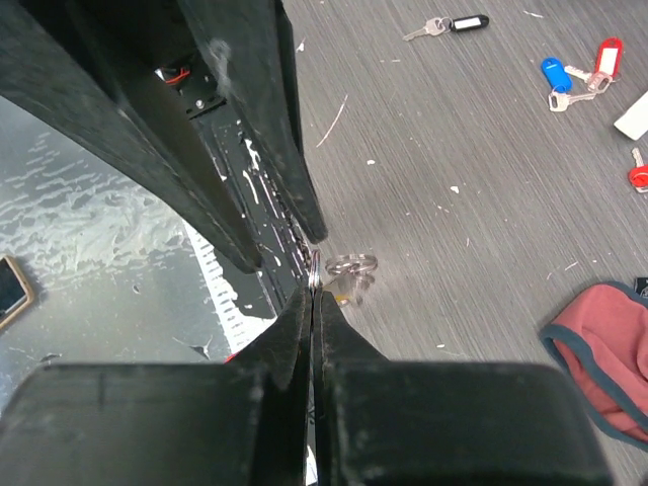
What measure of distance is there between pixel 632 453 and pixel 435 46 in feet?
1.66

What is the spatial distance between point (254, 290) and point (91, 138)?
1.354 feet

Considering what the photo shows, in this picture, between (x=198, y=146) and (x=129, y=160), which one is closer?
(x=129, y=160)

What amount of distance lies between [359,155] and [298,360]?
444 mm

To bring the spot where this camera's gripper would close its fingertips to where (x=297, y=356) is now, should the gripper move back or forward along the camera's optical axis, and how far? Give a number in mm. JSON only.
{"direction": "back", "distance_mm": 67}

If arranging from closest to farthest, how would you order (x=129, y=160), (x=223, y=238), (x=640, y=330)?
1. (x=129, y=160)
2. (x=223, y=238)
3. (x=640, y=330)

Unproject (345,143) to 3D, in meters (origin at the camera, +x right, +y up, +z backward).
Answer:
(0.034, 0.132, -0.503)

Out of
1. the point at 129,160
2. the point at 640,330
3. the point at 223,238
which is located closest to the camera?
the point at 129,160

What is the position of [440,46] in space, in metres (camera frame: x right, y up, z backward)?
(0.155, 0.255, -0.500)

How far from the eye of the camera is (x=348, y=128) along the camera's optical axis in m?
0.51

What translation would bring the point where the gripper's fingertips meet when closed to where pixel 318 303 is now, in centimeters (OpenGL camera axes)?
(0.2, 0.1, 2.7)

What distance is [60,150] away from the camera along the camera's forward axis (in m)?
0.57

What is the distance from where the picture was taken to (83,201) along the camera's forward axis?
0.55 meters

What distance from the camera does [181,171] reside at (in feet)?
0.34

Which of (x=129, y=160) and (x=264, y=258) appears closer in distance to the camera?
(x=129, y=160)

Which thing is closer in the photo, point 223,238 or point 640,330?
point 223,238

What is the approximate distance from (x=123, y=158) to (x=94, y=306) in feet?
1.68

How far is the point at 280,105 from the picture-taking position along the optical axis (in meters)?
0.10

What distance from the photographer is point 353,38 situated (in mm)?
521

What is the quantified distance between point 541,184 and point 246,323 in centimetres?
38.6

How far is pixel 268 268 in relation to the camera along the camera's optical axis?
19.57 inches

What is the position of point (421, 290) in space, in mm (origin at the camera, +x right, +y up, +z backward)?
(120, -49, -464)

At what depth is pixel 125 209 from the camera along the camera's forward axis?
1.773 feet

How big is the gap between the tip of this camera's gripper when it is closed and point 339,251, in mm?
338

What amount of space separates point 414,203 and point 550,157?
6.46 inches

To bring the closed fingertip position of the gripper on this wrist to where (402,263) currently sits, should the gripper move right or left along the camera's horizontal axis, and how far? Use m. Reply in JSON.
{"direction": "right", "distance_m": 0.102}

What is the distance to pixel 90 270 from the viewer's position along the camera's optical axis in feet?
1.76
